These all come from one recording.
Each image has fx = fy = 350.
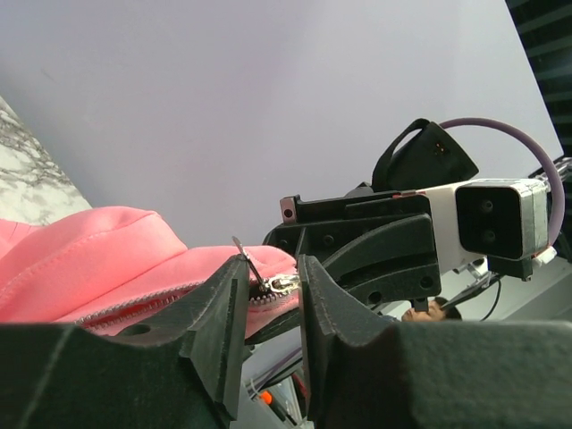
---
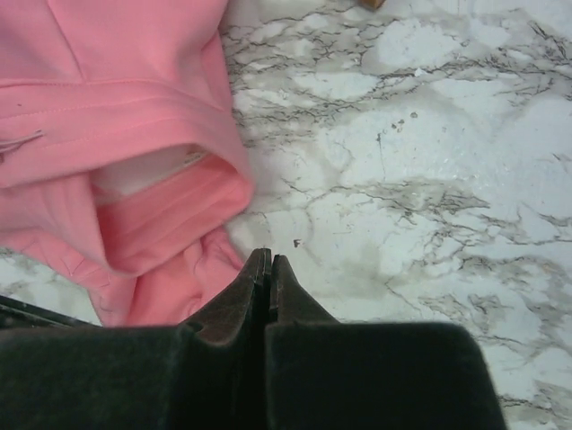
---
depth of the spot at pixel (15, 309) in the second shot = 41 cm.
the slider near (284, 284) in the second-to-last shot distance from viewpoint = 17 cm.
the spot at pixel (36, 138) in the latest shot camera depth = 22 cm.
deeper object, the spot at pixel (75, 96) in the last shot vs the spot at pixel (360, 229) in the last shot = The spot at pixel (360, 229) in the last shot.
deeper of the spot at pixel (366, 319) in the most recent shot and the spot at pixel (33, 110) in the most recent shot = The spot at pixel (366, 319) in the most recent shot.
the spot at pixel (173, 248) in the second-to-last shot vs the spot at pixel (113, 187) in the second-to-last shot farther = The spot at pixel (113, 187) in the second-to-last shot.
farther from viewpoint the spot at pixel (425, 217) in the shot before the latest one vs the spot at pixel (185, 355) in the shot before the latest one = The spot at pixel (425, 217) in the shot before the latest one.
